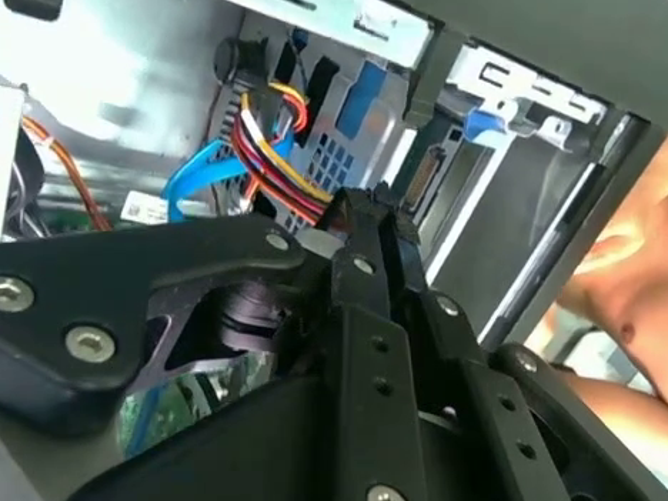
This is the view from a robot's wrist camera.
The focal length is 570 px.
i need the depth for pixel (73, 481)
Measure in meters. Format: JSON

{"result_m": 0.062}

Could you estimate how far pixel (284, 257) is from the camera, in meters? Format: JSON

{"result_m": 0.109}

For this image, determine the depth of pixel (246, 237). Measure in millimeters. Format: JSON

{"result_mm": 108}

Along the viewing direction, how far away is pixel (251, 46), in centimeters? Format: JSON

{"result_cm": 26.4}

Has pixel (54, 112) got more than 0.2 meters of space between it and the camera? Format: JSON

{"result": true}

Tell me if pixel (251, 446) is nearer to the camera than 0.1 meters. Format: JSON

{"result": true}

